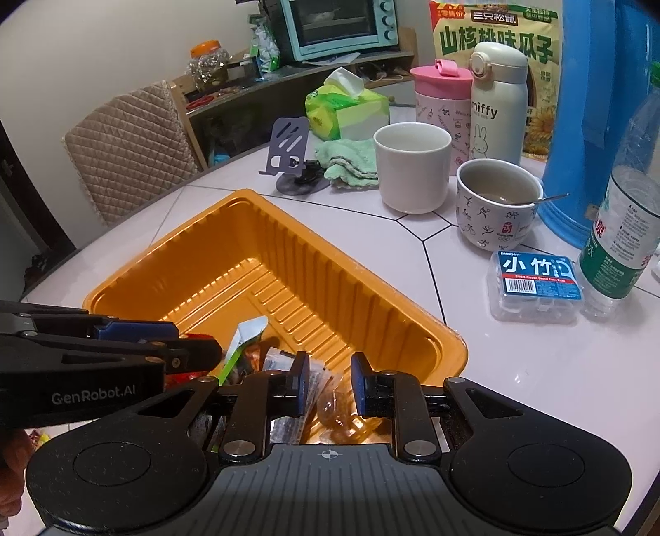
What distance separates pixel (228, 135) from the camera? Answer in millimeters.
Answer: 1138 mm
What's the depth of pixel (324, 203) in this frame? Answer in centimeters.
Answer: 38.1 cm
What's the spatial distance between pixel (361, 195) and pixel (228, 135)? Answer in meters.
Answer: 1.031 m
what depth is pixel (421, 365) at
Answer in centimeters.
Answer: 17.9 cm
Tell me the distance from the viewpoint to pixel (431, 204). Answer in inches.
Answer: 12.4 in
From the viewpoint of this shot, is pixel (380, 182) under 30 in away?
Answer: yes
